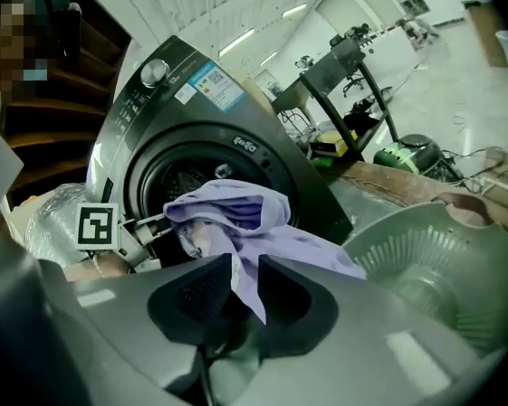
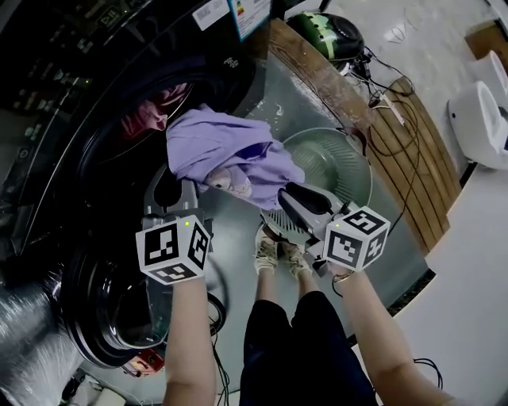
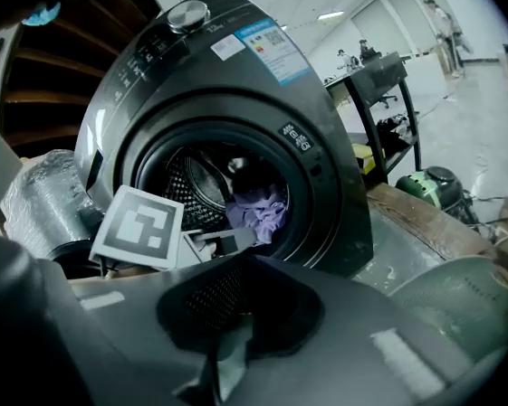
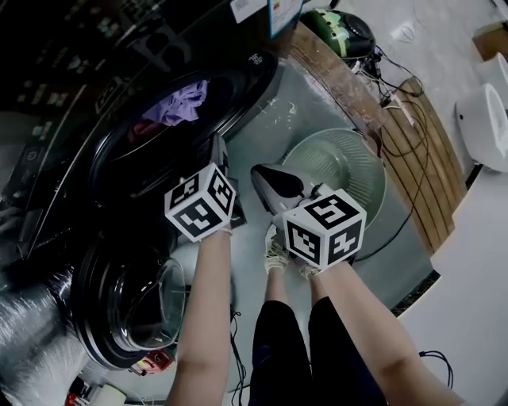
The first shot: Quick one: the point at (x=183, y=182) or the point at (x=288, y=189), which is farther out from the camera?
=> The point at (x=183, y=182) is further.
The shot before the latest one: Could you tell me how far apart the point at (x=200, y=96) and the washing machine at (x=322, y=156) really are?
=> My estimate is 0.203 metres.
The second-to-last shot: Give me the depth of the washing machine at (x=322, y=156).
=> That's 0.200 metres.
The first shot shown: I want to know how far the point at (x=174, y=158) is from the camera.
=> Roughly 0.268 metres from the viewpoint.
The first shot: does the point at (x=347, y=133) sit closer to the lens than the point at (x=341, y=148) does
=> Yes
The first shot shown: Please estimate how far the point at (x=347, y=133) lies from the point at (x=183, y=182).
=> Close to 0.937 metres.
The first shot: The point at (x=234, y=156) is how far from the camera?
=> It's roughly 0.283 metres from the lens.
